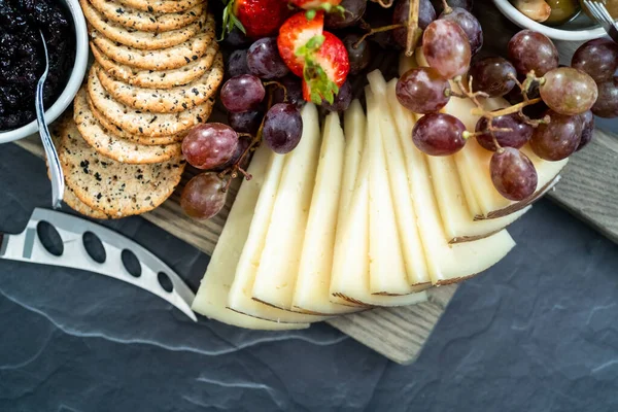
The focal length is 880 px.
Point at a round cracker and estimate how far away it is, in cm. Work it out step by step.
Position in the image: (143, 117)
Endpoints: (91, 99), (205, 121)
Size in the image = √((205 − 91)² + (121 − 99)²) = 116 px
Actual size ≈ 5.2 cm
Distance = focal length × actual size ÷ size in the image = 880 × 5.2 ÷ 116 = 39.4 cm
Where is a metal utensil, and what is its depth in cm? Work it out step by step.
Position in the image: (47, 137)
Endpoints: (39, 30), (58, 207)
Size in the image = √((58 − 39)² + (207 − 30)²) = 178 px
Actual size ≈ 7.7 cm
Distance = focal length × actual size ÷ size in the image = 880 × 7.7 ÷ 178 = 38.1 cm
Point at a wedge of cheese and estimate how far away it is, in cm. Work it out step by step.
Position in the image: (259, 242)
Endpoints: (252, 314), (306, 106)
Size in the image = √((306 − 252)² + (314 − 106)²) = 215 px
Actual size ≈ 10.1 cm
Distance = focal length × actual size ÷ size in the image = 880 × 10.1 ÷ 215 = 41.3 cm
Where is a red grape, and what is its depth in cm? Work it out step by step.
Position in the image: (446, 48)
Endpoints: (435, 21), (457, 75)
Size in the image = √((457 − 435)² + (75 − 21)²) = 58 px
Actual size ≈ 2.4 cm
Distance = focal length × actual size ÷ size in the image = 880 × 2.4 ÷ 58 = 36.4 cm
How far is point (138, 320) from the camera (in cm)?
45.9
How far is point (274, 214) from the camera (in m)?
0.408
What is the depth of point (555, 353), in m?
0.481
